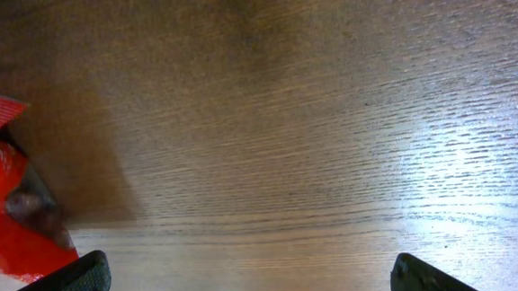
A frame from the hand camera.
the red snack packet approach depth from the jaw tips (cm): 6.8
